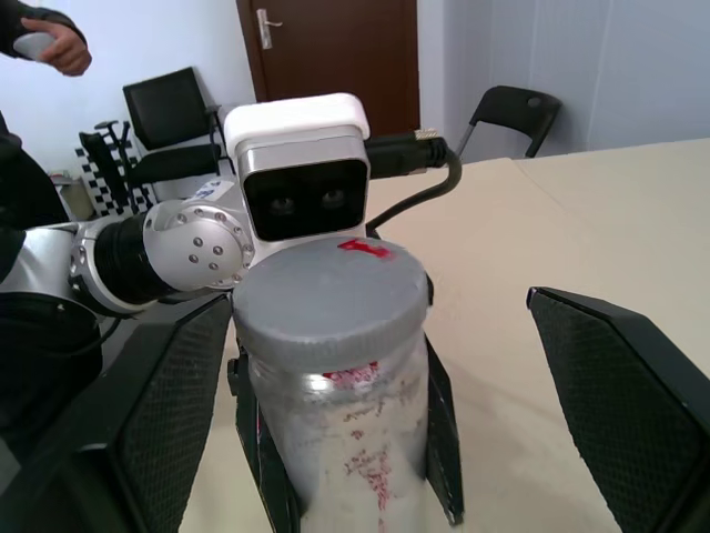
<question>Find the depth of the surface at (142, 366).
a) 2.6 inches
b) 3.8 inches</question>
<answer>a</answer>
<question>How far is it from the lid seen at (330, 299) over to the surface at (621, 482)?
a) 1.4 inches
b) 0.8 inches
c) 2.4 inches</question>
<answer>c</answer>
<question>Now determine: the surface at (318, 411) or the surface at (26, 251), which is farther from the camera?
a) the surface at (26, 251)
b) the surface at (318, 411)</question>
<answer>a</answer>
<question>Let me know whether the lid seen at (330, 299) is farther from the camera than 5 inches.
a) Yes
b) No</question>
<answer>b</answer>
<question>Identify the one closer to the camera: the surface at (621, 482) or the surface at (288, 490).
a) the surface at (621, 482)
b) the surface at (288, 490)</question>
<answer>a</answer>
